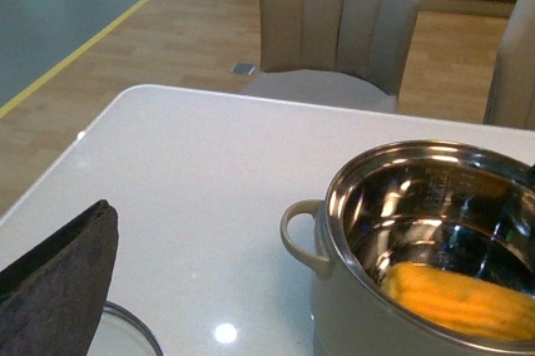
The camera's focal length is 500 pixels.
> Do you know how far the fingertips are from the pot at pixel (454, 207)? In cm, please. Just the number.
44.6
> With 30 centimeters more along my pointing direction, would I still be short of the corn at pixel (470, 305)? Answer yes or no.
no
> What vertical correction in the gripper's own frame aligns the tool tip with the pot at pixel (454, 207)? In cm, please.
down by 26.2
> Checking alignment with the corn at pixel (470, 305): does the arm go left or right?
right
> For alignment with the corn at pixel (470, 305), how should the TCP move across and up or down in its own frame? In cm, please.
right by 13.3 and down by 23.0
